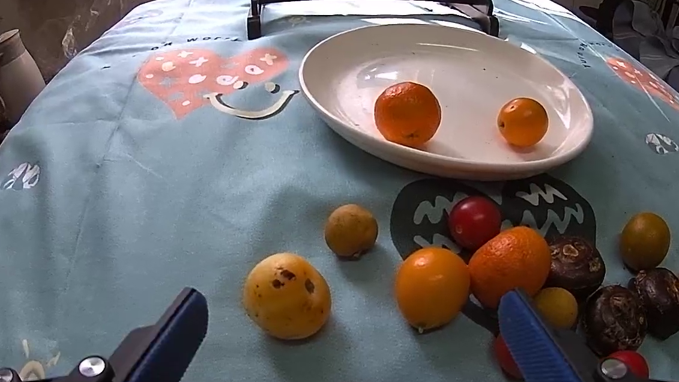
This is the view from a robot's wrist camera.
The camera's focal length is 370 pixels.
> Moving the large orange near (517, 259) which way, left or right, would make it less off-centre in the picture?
Left
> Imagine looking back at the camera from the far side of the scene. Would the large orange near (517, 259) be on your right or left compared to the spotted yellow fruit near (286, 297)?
Left
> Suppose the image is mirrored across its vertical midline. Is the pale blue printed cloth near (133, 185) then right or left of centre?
Right
